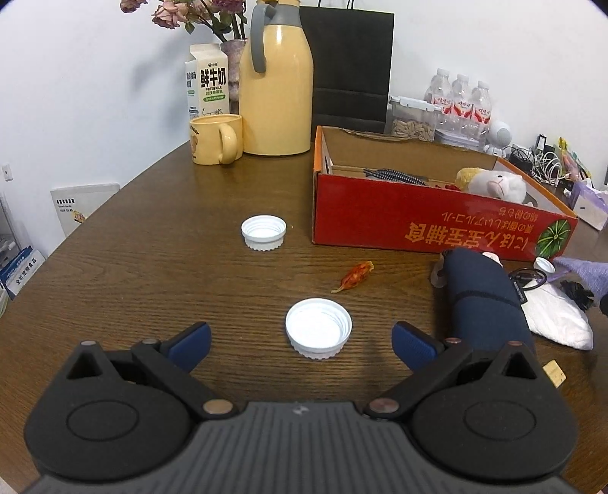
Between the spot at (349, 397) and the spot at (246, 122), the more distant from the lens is the spot at (246, 122).
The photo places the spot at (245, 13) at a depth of 492 mm.
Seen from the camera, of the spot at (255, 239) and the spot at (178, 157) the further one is the spot at (178, 157).
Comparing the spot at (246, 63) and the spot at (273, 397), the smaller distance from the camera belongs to the spot at (273, 397).
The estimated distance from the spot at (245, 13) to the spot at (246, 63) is 270 mm.
